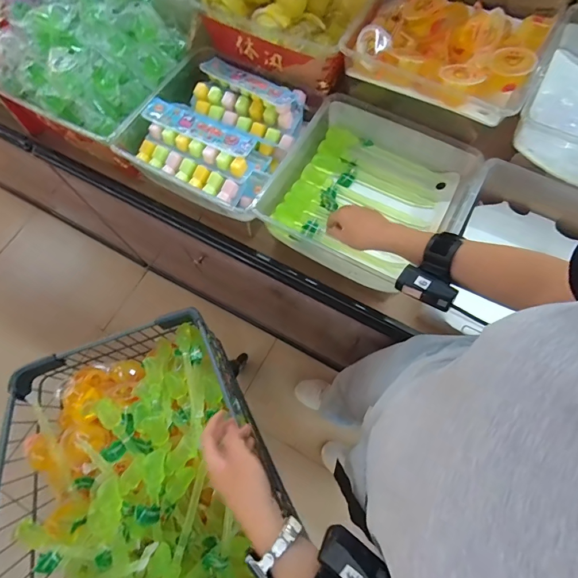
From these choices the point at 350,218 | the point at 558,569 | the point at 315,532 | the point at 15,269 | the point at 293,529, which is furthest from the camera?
the point at 15,269

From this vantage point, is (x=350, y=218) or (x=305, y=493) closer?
(x=350, y=218)

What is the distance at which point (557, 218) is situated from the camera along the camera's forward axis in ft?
2.15

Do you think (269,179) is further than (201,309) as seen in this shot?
No

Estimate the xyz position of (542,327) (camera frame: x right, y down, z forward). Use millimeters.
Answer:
(154, 23, 222)

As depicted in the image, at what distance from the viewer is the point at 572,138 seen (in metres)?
0.53

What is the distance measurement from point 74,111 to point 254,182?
362 mm

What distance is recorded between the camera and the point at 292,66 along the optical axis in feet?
2.19

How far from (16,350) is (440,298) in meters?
1.71

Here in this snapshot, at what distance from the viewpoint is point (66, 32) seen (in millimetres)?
641

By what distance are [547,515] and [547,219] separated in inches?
25.50

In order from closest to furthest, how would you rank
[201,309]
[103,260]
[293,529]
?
[293,529] < [201,309] < [103,260]

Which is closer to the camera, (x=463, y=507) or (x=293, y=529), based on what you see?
(x=463, y=507)

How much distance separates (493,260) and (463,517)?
31.4 cm

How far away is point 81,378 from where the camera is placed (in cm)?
67.0

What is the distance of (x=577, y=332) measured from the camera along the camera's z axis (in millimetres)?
203

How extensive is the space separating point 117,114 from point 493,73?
65.9cm

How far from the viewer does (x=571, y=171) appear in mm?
591

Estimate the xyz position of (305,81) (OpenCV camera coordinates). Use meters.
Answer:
(0.032, -0.387, 0.686)

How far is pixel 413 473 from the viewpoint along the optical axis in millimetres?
259

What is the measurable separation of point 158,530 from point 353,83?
2.662 ft

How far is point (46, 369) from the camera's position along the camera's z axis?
0.69 meters

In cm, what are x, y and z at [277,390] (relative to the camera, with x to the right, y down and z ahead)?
(-3.9, 35.5, 128.6)
